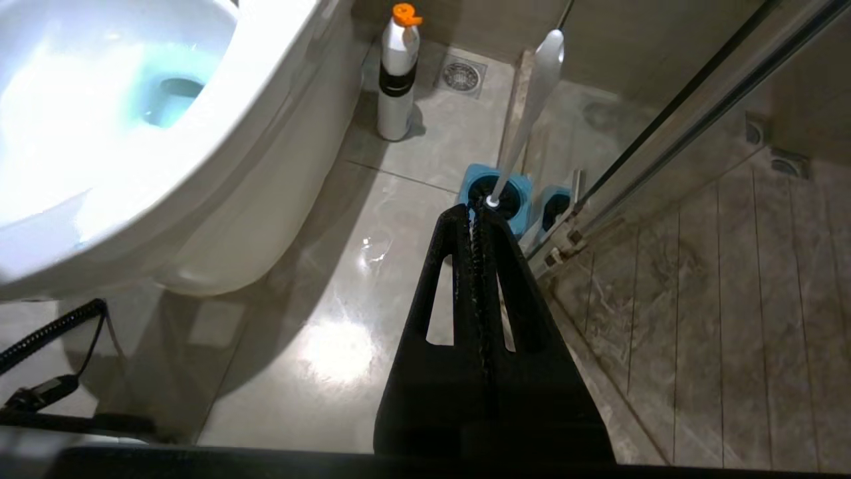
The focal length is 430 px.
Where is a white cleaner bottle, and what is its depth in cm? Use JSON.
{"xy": [397, 74], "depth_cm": 67.6}
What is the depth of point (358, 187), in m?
0.791
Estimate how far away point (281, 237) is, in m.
0.703
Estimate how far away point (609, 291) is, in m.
0.760
